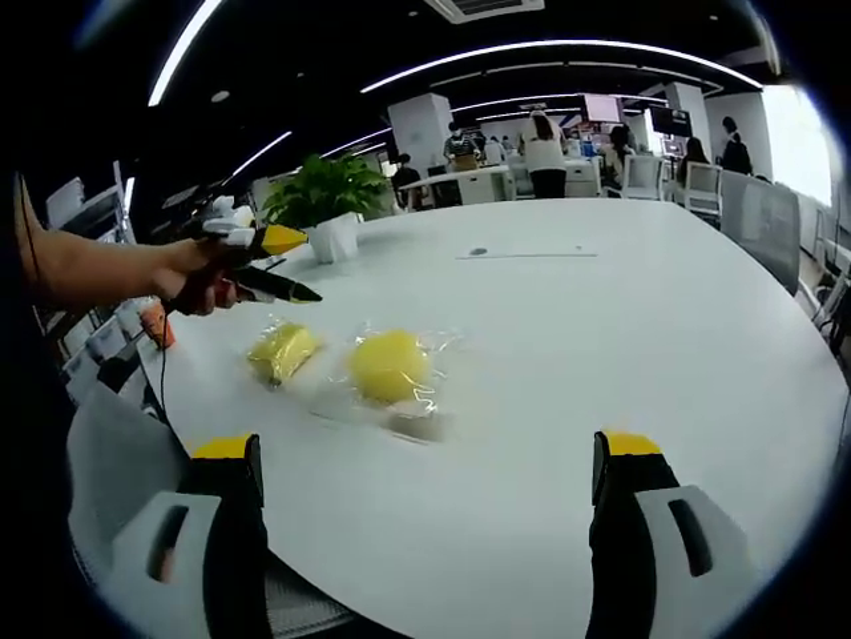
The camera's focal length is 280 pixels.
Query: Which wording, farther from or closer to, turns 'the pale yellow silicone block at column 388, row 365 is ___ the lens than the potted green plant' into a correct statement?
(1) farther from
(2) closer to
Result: 2
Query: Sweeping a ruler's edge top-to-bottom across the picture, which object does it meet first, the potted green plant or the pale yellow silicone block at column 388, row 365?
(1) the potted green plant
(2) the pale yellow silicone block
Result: 1
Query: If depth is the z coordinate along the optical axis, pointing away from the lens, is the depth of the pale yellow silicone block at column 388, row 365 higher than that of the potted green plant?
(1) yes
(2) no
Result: 2
